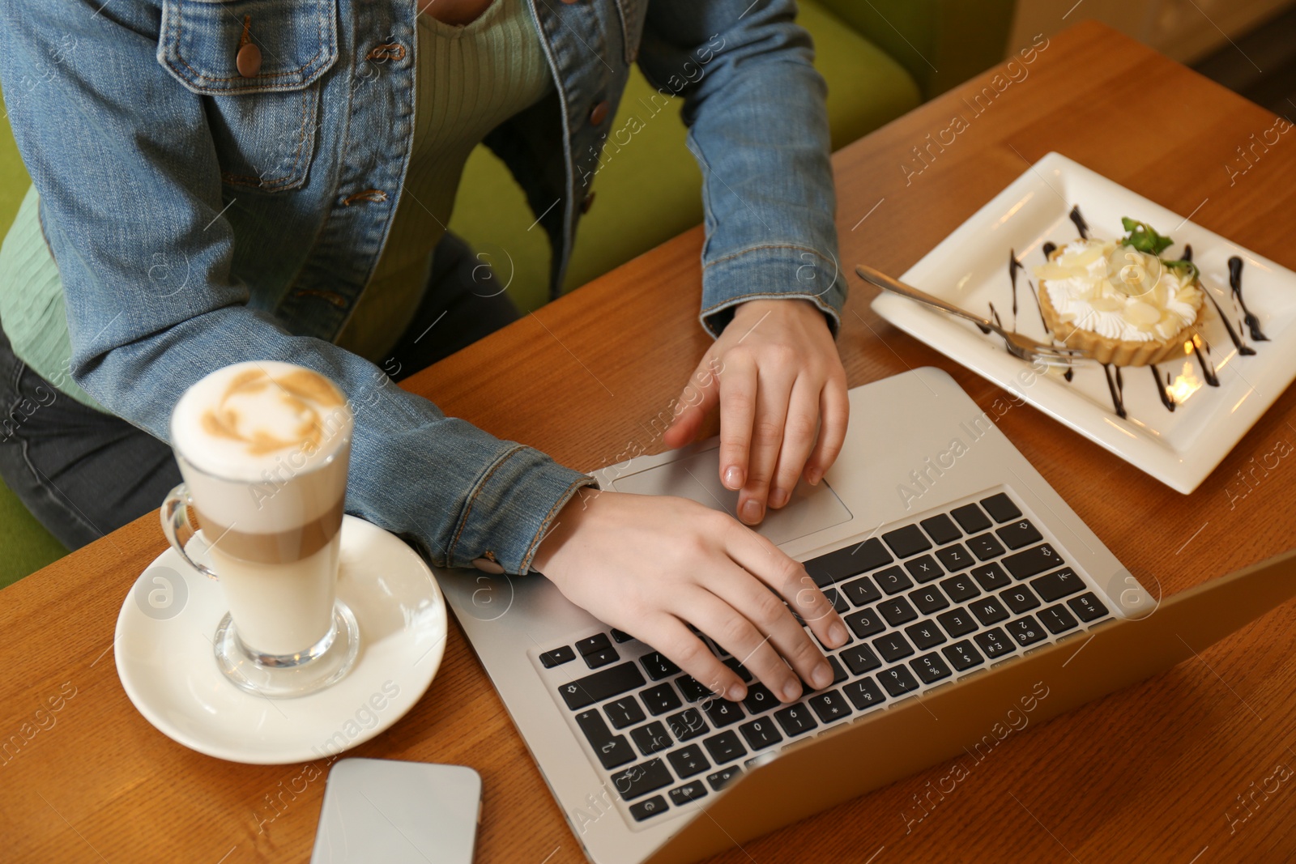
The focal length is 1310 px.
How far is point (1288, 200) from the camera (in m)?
0.885
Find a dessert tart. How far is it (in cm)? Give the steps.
Position in the image: (1121, 298)
Opposite edges: (1036, 276), (1204, 312)
Size in pixels = sqrt((1204 - 1036)**2 + (312 - 276)**2) = 172 px
Physical size ~ 10.5 cm
Distance = focal length * physical size / size in pixels = 1310 * 10.5 / 172 = 80.0 cm
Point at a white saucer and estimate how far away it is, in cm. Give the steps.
Position in the image: (292, 723)
Opposite edges: (123, 682), (445, 632)
Size in pixels = sqrt((445 - 123)**2 + (682 - 632)**2) = 326 px
Physical size ~ 14.9 cm
Distance = focal length * physical size / size in pixels = 1310 * 14.9 / 326 = 59.9 cm
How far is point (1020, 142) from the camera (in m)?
0.917
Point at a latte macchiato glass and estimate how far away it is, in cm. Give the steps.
Position in the image: (269, 518)
Opposite edges: (248, 363), (289, 695)
Size in pixels = sqrt((289 - 248)**2 + (695 - 363)**2) = 335 px
Physical size ~ 13.4 cm
Distance = focal length * physical size / size in pixels = 1310 * 13.4 / 335 = 52.4 cm
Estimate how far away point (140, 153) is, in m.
0.647
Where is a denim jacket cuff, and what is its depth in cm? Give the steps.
Position in the image: (771, 283)
Opposite edges: (703, 287), (844, 278)
Size in pixels = sqrt((844 - 703)**2 + (287 - 278)**2) = 141 px
Physical size ~ 8.4 cm
Distance = focal length * physical size / size in pixels = 1310 * 8.4 / 141 = 78.0 cm
